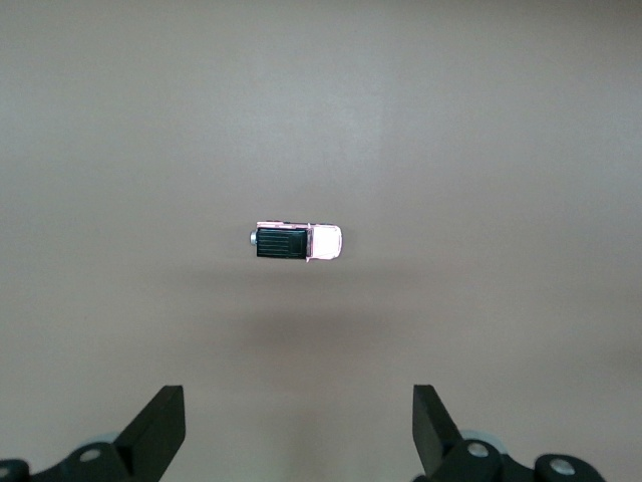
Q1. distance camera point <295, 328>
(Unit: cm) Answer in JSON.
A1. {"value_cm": 62.1}

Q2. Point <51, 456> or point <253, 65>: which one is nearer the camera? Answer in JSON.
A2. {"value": "point <253, 65>"}

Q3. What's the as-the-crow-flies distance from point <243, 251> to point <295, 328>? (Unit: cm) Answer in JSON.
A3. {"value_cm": 14.8}

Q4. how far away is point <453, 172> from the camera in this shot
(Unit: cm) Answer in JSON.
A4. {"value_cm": 58.5}

